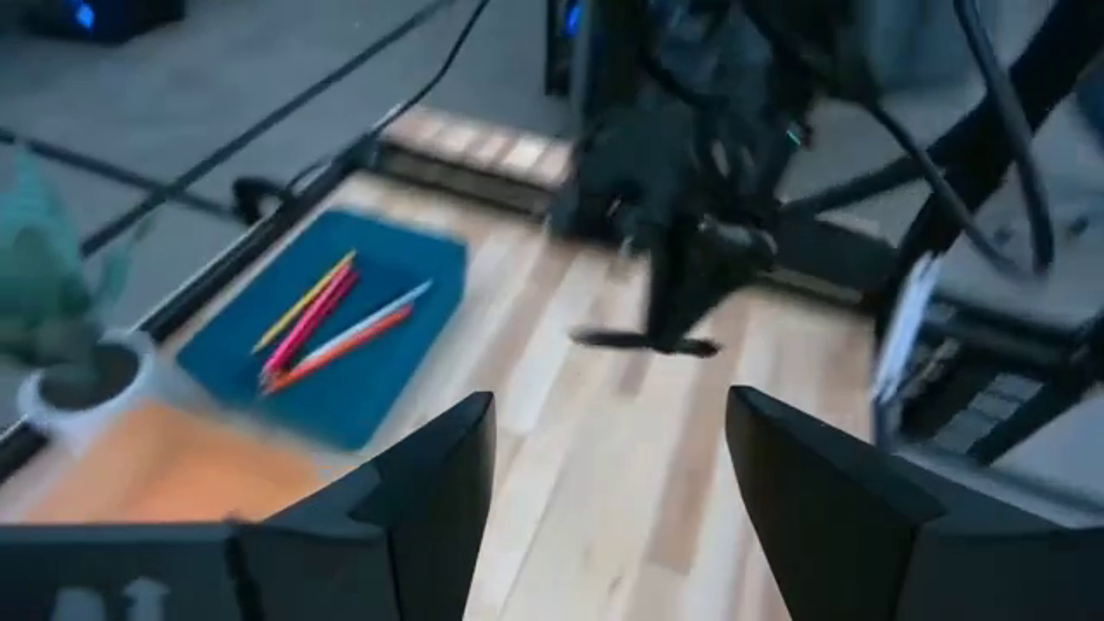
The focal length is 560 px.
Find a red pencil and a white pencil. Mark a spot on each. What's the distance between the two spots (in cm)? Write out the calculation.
Red pencil: pixel (342, 282), depth ≈ 65.7 cm
White pencil: pixel (338, 338), depth ≈ 59.5 cm
Gap in the image plane ≈ 6.8 cm
Depth gap = 65.7 − 59.5 = 6.2 cm
Distance = √(gap in the image plane² + depth gap²) = √(6.8² + 6.2²) = 9.2 cm
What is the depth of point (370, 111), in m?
2.49
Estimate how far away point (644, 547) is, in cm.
47.9
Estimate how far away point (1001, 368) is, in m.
0.64
